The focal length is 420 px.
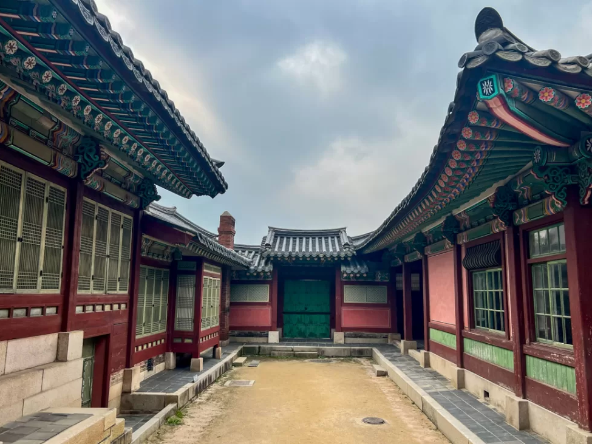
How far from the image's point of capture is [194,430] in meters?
7.02

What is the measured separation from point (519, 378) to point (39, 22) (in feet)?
23.6

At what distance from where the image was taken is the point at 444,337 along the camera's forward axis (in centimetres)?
1015

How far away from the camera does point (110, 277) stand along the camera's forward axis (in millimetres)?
6892

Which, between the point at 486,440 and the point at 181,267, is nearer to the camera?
the point at 486,440

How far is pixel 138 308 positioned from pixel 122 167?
330 centimetres

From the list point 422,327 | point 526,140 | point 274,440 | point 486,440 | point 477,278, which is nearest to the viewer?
point 526,140

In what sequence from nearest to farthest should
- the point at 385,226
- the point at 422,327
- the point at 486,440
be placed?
1. the point at 486,440
2. the point at 385,226
3. the point at 422,327

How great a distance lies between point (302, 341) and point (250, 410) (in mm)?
8452

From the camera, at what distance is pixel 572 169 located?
15.7 feet

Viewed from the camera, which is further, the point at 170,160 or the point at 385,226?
the point at 385,226

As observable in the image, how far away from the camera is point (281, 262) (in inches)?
677

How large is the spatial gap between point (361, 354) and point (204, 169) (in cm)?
1039

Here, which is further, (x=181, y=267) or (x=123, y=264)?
(x=181, y=267)

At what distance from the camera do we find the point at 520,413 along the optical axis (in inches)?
236

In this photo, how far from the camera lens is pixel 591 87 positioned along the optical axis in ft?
11.0

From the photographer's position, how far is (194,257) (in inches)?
431

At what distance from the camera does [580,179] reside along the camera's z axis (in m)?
4.74

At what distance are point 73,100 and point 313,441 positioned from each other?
19.1ft

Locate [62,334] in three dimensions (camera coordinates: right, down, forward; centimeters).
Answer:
(-294, 142, 529)

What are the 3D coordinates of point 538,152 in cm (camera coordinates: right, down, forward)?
(269, -76, 460)

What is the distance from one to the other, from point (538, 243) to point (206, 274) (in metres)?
8.23

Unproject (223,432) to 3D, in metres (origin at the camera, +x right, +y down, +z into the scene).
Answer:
(-1.21, 3.50, 6.96)
